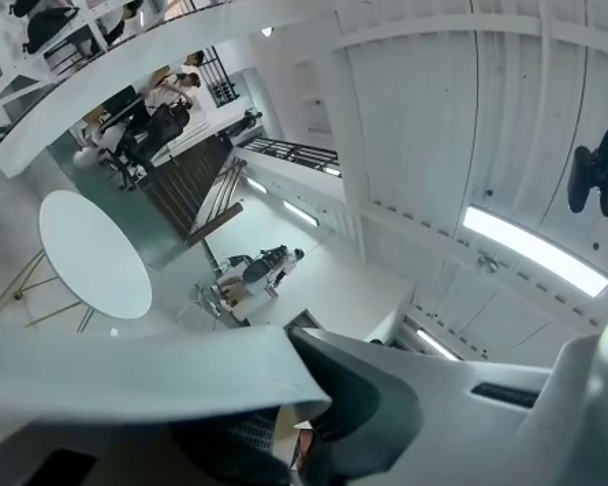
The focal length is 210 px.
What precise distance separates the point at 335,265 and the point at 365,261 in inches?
22.08

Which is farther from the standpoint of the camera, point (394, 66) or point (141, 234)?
point (141, 234)

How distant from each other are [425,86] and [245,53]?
297.71 inches

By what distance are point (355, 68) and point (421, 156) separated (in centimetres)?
108.3

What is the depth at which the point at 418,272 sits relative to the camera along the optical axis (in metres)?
3.016

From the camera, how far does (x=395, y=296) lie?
3221mm

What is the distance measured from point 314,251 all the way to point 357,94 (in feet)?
9.656

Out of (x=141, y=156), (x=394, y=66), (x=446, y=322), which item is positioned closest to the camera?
(x=394, y=66)

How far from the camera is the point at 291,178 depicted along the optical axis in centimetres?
398.3

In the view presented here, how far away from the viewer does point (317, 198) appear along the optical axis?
3763 millimetres

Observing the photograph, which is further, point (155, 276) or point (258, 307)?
point (258, 307)

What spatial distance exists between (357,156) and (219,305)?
9.317 feet

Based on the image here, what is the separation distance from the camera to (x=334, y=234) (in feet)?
14.403

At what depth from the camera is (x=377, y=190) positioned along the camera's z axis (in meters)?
2.639

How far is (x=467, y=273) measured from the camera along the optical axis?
2.224 metres

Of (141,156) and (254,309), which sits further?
(254,309)

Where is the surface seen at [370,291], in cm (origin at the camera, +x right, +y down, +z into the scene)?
(112.5, 81.6, 340.1)

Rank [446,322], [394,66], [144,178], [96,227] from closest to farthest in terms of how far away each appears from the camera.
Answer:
[96,227]
[394,66]
[144,178]
[446,322]

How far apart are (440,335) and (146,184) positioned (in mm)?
5550

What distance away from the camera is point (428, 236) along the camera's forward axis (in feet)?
7.450

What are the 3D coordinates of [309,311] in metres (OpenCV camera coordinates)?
(0.100, 1.163, 3.419)

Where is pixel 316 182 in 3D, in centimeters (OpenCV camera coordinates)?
(22.8, -108.8, 361.6)

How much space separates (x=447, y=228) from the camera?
2116 millimetres
